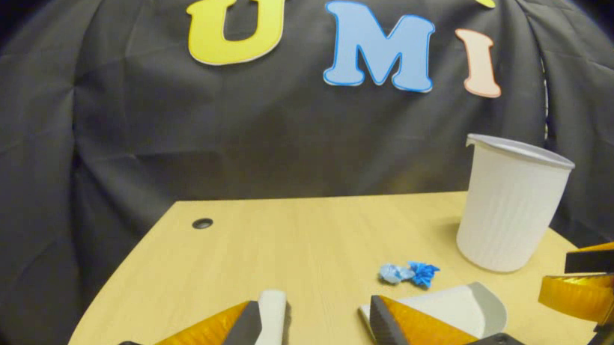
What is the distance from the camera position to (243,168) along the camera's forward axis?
785 millimetres

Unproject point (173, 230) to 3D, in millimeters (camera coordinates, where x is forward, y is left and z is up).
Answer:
(522, 340, -160)

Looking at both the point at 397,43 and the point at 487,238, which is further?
the point at 397,43

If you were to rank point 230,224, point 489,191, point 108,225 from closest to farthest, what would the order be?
point 489,191 < point 230,224 < point 108,225

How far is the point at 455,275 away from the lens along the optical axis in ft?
1.15

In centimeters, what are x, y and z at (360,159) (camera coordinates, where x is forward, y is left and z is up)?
(77.9, -17.7, 5.2)

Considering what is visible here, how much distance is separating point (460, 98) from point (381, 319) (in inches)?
35.70

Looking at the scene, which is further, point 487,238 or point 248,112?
point 248,112

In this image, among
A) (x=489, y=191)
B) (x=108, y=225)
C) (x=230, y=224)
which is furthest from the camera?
(x=108, y=225)

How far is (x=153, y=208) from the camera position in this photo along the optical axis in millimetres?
841

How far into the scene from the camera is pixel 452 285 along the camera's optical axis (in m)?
0.33

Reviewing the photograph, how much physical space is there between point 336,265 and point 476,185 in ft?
1.07

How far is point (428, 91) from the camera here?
707 millimetres

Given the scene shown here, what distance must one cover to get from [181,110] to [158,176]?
0.997 ft

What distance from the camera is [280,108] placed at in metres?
0.72

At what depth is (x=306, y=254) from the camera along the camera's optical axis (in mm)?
450

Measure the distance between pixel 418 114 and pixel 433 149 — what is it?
6.04 inches

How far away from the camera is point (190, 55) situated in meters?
0.64

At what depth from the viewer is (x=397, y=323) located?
9.8 centimetres

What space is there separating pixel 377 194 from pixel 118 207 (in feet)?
3.64

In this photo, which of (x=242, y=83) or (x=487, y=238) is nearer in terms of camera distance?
(x=487, y=238)

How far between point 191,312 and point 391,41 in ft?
3.09

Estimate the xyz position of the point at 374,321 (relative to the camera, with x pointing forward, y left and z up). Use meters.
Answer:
(0.118, -0.043, -0.104)
